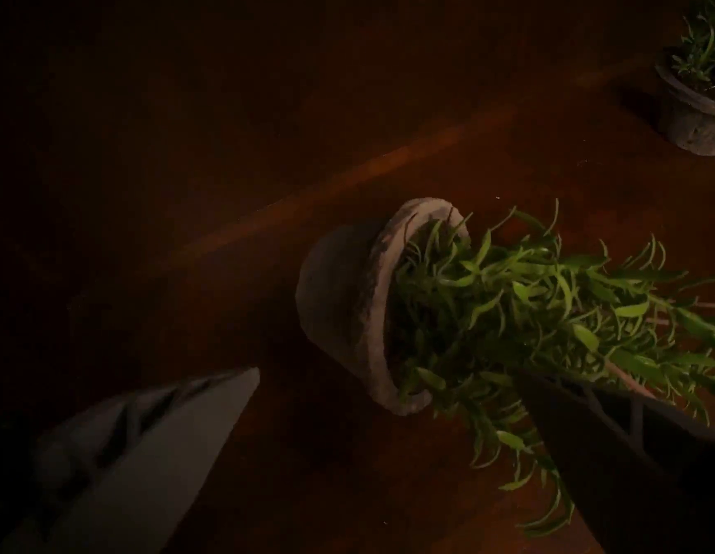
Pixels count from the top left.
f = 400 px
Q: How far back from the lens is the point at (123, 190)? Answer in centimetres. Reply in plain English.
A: Along the camera's viewing axis, the point at (123, 190) is 24.1 centimetres out.
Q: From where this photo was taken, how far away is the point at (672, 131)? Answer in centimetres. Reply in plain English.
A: From the viewpoint of this photo, the point at (672, 131) is 27.7 centimetres away.
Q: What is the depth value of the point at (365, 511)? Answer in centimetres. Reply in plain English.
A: Measured from the camera, the point at (365, 511) is 18.8 centimetres away.
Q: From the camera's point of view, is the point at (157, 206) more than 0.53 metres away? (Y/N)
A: N.
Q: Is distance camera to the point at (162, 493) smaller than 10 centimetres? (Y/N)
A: Y.
